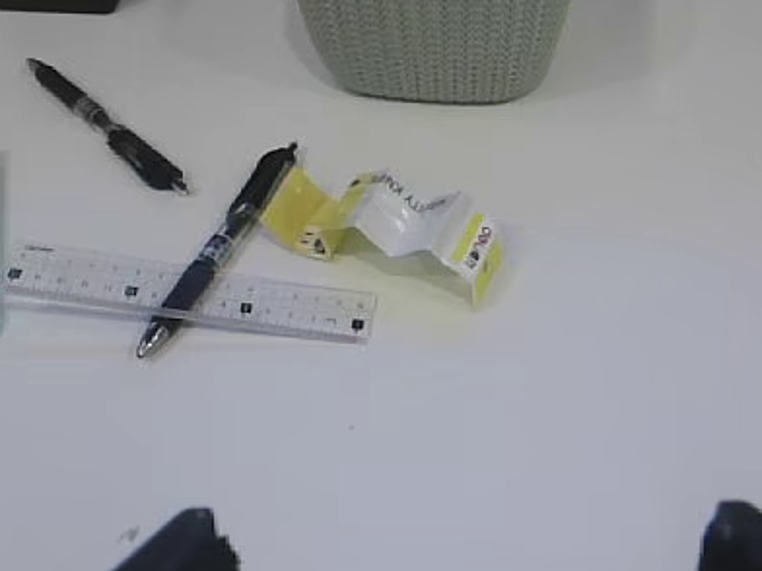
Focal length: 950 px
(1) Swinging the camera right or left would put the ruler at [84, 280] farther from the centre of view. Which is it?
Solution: right
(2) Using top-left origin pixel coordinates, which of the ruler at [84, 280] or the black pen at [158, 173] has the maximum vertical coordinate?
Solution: the ruler
